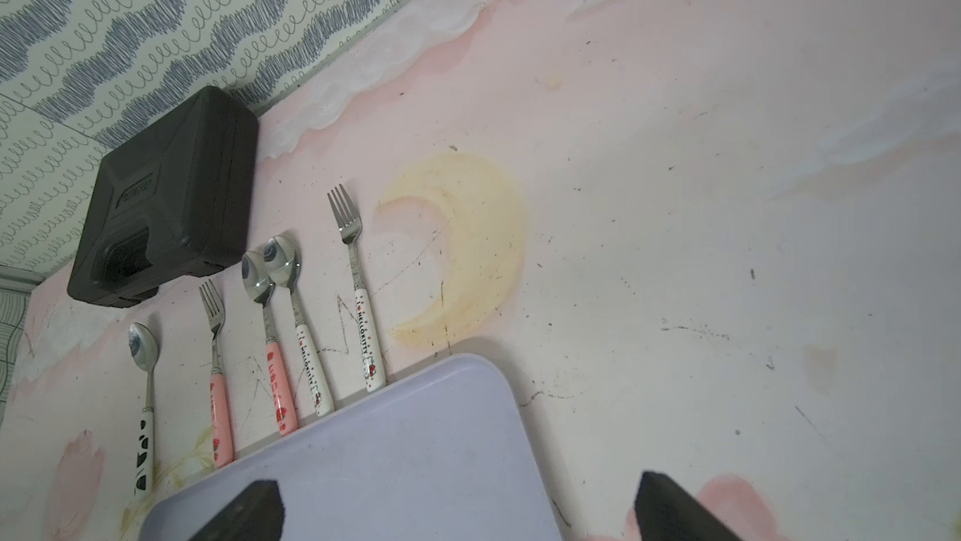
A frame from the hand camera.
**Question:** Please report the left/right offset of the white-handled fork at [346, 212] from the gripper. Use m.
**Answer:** 0.105 m left

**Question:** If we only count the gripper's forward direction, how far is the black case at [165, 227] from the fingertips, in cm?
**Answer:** Around 30.0 cm

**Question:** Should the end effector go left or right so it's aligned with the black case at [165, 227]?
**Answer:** Left

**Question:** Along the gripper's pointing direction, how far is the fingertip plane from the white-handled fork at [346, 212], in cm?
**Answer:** Around 29.0 cm

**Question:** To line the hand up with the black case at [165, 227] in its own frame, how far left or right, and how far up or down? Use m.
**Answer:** 0.290 m left / 0.043 m down

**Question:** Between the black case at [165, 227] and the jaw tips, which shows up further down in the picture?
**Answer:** The jaw tips

